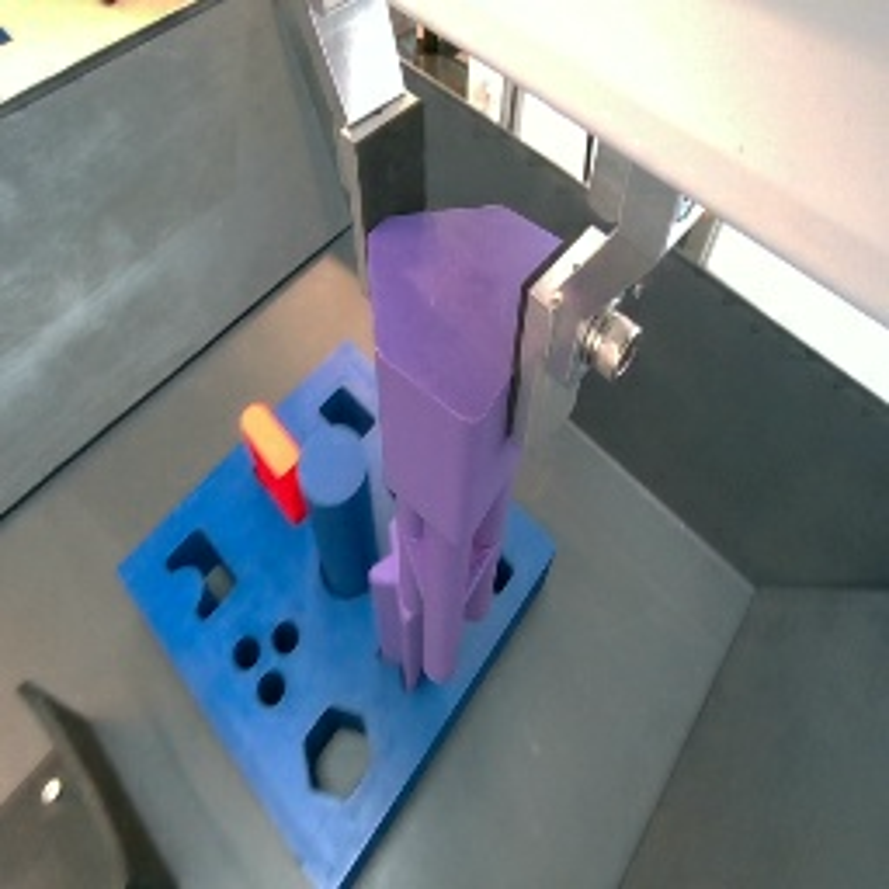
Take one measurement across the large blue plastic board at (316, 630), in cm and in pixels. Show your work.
Real size ≈ 23.9 cm
Endpoints: (158, 528), (453, 718)
Size in the image = √((453 − 158)² + (718 − 528)²) = 351 px
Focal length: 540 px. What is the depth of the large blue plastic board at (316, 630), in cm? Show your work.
Depth = focal length × real size ÷ size in the image = 540 × 23.9 ÷ 351 = 36.8 cm
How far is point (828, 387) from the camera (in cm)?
35.3
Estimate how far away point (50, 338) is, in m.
0.468
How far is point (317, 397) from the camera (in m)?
0.450
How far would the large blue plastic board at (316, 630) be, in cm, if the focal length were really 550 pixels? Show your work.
Depth = focal length × real size ÷ size in the image = 550 × 23.9 ÷ 351 = 37.5 cm
